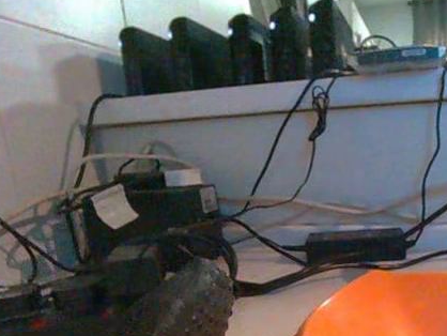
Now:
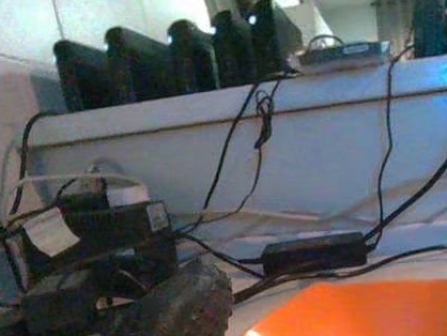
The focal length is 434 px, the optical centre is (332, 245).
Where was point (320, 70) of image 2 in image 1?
[376, 70]
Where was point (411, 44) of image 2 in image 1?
out of view
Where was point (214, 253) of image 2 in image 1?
[259, 237]
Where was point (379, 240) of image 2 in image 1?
[419, 237]
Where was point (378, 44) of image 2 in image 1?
[435, 49]
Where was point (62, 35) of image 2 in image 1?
[126, 22]
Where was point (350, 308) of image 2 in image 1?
[407, 294]
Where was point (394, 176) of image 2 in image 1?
[438, 176]
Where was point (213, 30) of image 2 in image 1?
[272, 25]
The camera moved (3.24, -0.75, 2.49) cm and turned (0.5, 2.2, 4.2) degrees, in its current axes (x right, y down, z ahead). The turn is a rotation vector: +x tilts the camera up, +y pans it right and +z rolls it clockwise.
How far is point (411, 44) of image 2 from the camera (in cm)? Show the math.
Same point in image 1: out of view, so can't triangulate
Estimated depth ≈ 58.5 cm
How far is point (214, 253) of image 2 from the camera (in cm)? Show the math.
Same point in image 1: (259, 237)
Lens distortion: small
Without the rotation = (259, 237) rotated by (-0.5, -2.2, -4.2) degrees = (242, 247)
Disparity in x = 242 - 214 = 28 px
Pixels from centre = 242 - 332 = -90 px
Depth = (focal length · move right - pixels from centre · move ahead) / disparity = (434 · 3.24 - (-90) · 2.49) / 28 = (1406.16 - (-224.1)) / 28 = 1630.26 / 28 = 58.2 cm
